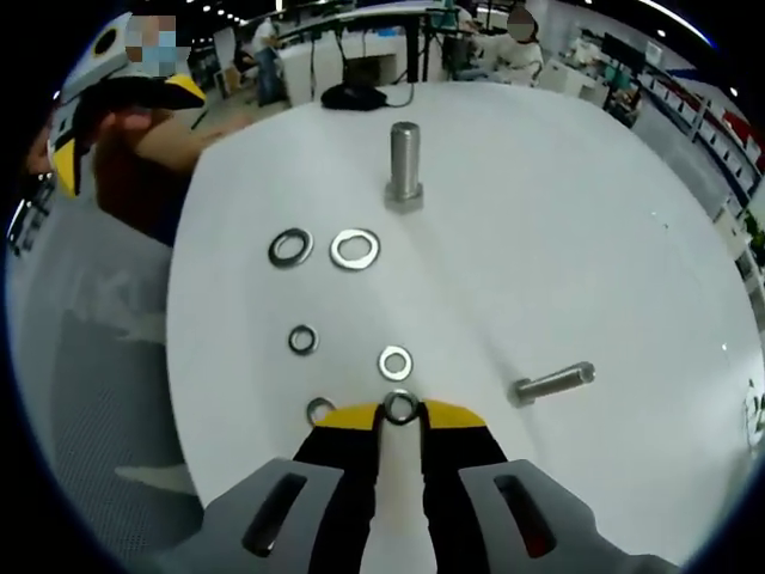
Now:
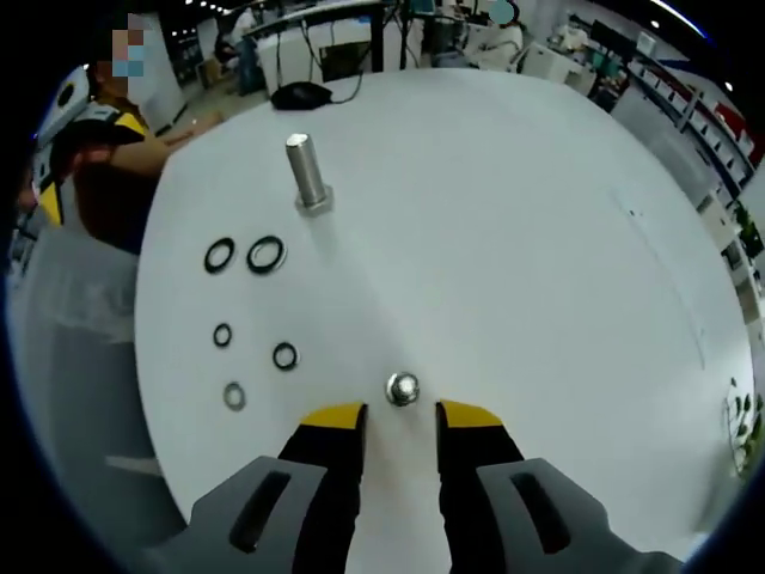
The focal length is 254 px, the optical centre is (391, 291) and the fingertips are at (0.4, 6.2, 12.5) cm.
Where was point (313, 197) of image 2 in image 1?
[406, 193]
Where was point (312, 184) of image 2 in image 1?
[408, 179]
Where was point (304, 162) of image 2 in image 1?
[407, 152]
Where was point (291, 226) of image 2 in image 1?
[378, 221]
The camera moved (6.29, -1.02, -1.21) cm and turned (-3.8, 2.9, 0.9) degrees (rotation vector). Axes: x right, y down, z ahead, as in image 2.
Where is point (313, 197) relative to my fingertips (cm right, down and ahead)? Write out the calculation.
In image 1: (406, 193)
Lens distortion: too large to triangulate
Depth by eye ~ 18.4 cm
Right of the camera ~ -6.2 cm
Down from the camera ~ -7.4 cm
From the fingertips = (right, down, depth) - fingertips = (-6.2, -7.4, 18.4) - (0.4, 6.2, 12.5) = (-6.6, -13.6, 5.9) cm
If I closed now, would that point be between the fingertips? no
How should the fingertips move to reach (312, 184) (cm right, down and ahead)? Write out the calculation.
In image 1: (408, 179)
Lens distortion: too large to triangulate
Depth by eye ~ 17.4 cm
Right of the camera ~ -6.0 cm
Down from the camera ~ -8.1 cm
From the fingertips = (right, down, depth) - fingertips = (-6.0, -8.1, 17.4) - (0.4, 6.2, 12.5) = (-6.4, -14.3, 4.9) cm
If I closed now, would that point be between the fingertips? no
